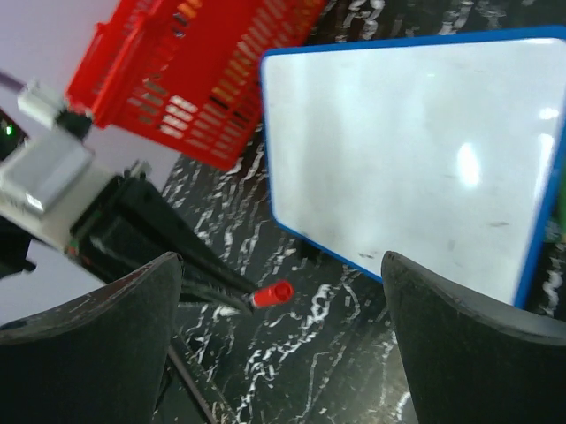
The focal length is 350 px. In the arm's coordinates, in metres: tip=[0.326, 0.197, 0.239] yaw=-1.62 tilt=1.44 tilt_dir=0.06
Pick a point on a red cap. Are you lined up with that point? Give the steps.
Red cap: at (279, 291)
Where the gripper would land if lowered vertically: (455, 336)
Gap right in the picture: about -0.049 m
Gap up in the picture: about 0.010 m
Picture right, in the arm's axes = (cos(yaw), sin(yaw)) = (cos(-1.62), sin(-1.62)) = (-0.049, -0.999)
Picture up, in the arm's axes = (-sin(yaw), cos(yaw)) = (0.999, -0.049)
Move = gap right * picture right + gap up * picture up = -0.049 * (-0.049, -0.999) + 0.010 * (0.999, -0.049) = (0.012, 0.048) m
Target = tip + move = (0.326, 0.197) + (0.012, 0.048) = (0.338, 0.245) m
Distance to move = sqrt(0.012^2 + 0.048^2) = 0.049 m
Lined up (within 0.02 m)? 0.049 >= 0.02, so no
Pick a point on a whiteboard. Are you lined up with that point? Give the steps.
Whiteboard: at (417, 147)
Where the gripper would land if lowered vertically: (455, 336)
Gap right in the picture: about 0.037 m, ignoring height (the point only appears left of the landing spot because of the viewpoint)
Gap up in the picture: about 0.115 m
Picture right, in the arm's axes = (cos(yaw), sin(yaw)) = (cos(-1.62), sin(-1.62)) = (-0.049, -0.999)
Picture up, in the arm's axes = (-sin(yaw), cos(yaw)) = (0.999, -0.049)
Move = gap right * picture right + gap up * picture up = 0.037 * (-0.049, -0.999) + 0.115 * (0.999, -0.049) = (0.113, -0.043) m
Target = tip + move = (0.326, 0.197) + (0.113, -0.043) = (0.439, 0.154) m
Distance to move = sqrt(0.113^2 + (-0.043)^2) = 0.121 m
Lined up (within 0.02 m)? 0.121 >= 0.02, so no
